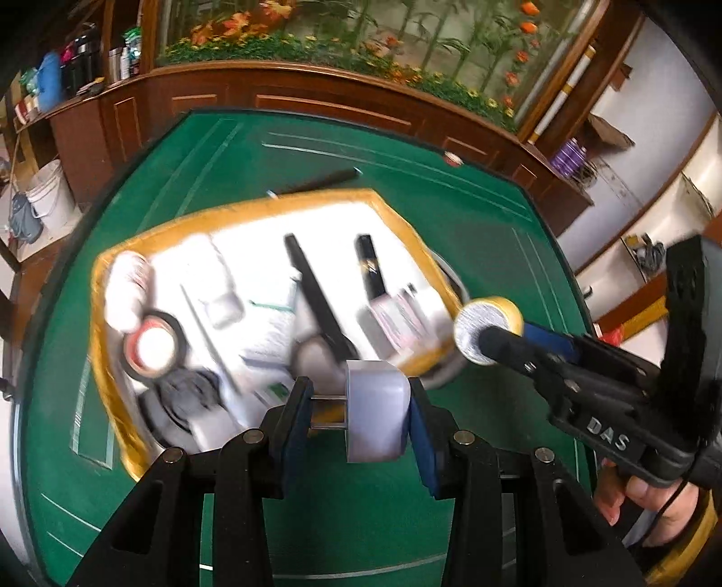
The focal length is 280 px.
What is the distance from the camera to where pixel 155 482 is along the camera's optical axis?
5.0 centimetres

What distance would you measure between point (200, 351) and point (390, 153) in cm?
45.7

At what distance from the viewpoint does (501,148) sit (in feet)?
3.520

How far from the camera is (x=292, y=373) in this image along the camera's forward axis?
20.2 centimetres

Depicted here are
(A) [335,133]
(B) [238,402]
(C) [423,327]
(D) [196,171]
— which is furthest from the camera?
(A) [335,133]

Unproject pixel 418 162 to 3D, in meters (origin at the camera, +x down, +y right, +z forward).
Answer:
(-0.285, 0.119, 0.470)

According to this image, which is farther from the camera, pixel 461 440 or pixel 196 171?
pixel 196 171

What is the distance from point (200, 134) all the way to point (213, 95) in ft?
2.684

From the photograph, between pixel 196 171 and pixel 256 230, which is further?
pixel 196 171

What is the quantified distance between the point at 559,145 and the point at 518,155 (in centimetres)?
28.2

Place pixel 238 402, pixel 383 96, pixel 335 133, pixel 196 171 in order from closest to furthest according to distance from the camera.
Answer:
pixel 238 402 → pixel 196 171 → pixel 335 133 → pixel 383 96

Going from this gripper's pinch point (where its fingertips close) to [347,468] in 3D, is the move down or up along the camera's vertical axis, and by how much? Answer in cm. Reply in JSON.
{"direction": "down", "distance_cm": 9.2}

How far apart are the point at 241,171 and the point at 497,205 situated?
1.562 ft

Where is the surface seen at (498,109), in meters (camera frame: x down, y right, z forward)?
(-0.948, 0.669, 0.927)

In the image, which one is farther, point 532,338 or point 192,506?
point 532,338

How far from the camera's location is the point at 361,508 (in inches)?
7.16

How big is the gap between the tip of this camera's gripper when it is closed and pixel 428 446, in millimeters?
59

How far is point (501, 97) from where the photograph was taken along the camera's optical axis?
2.873 feet

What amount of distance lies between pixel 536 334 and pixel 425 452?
0.132m

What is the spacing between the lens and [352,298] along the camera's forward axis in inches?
10.34

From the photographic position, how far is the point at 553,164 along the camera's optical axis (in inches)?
40.08

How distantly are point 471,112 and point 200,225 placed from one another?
130.3 cm

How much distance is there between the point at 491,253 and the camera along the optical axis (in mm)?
390

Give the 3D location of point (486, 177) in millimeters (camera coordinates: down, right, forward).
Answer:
(-307, 300, 539)

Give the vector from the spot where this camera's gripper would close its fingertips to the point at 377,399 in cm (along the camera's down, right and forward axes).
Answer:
(-0.3, 0.8, -3.5)

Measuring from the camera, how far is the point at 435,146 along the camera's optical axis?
20.22 inches

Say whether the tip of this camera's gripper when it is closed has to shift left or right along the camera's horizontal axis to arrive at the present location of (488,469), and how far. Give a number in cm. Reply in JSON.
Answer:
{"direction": "right", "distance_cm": 3.6}
